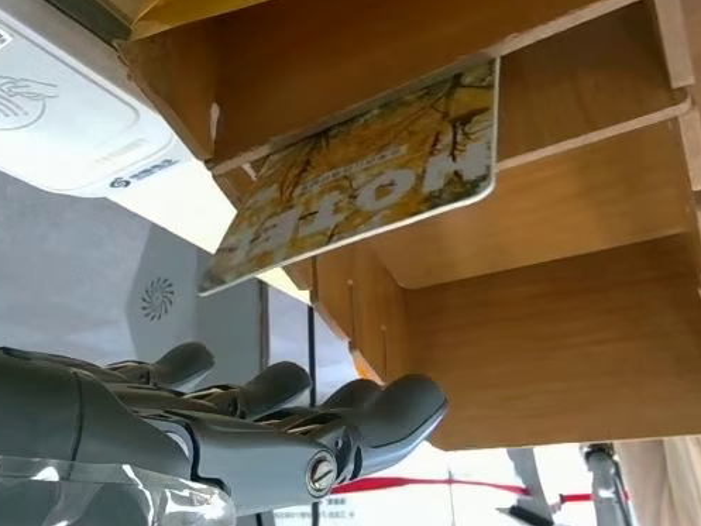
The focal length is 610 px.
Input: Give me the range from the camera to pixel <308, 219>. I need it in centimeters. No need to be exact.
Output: 11 centimeters.
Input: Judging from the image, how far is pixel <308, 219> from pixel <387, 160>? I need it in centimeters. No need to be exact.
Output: 2 centimeters.
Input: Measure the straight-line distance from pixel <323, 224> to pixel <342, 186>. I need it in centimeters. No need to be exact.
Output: 1 centimeter.
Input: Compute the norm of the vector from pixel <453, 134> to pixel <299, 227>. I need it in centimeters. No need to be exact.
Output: 3 centimeters.
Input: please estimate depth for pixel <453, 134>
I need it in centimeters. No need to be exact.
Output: 11 centimeters.
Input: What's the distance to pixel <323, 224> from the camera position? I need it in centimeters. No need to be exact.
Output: 10 centimeters.
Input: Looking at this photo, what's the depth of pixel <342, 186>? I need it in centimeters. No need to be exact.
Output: 11 centimeters.
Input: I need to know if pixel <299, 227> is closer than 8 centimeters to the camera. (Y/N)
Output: N.
